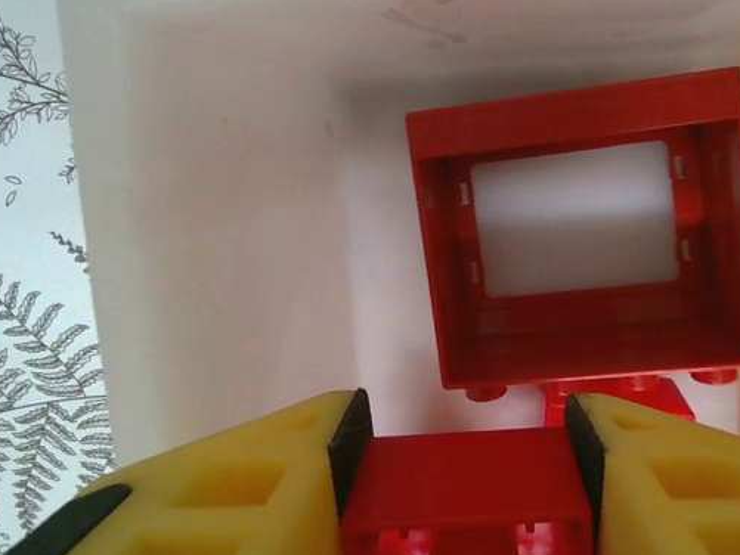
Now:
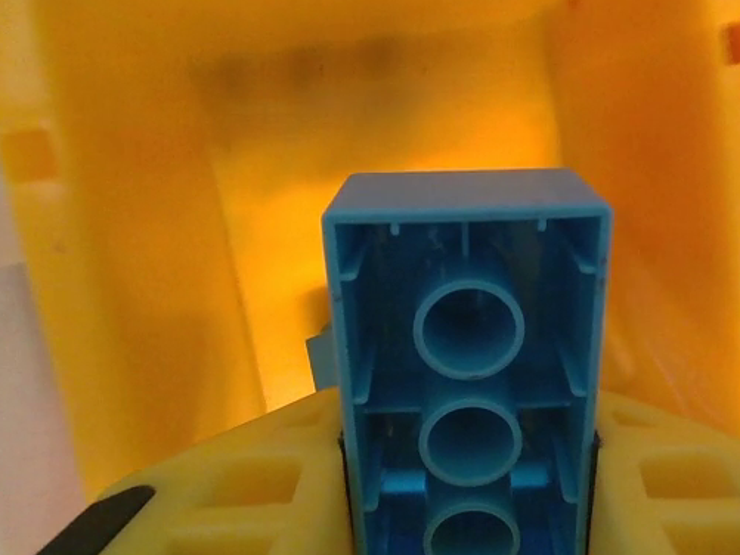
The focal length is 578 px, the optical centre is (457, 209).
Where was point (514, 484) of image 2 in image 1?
moved
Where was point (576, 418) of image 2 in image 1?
on the gripper
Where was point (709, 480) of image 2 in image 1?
on the gripper
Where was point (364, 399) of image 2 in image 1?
on the gripper
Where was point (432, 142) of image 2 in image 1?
out of view
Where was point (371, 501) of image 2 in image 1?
on the gripper
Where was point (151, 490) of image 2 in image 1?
on the gripper
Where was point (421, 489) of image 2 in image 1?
moved
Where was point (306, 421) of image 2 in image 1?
on the gripper
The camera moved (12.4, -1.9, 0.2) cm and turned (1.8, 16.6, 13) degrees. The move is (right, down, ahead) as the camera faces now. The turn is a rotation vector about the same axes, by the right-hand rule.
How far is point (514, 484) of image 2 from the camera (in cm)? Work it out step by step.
In image 1: it moved, so can't triangulate
Estimated depth ≈ 7.5 cm
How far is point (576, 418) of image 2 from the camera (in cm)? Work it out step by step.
In image 1: it moves with the camera, so can't triangulate
Estimated depth ≈ 7.2 cm
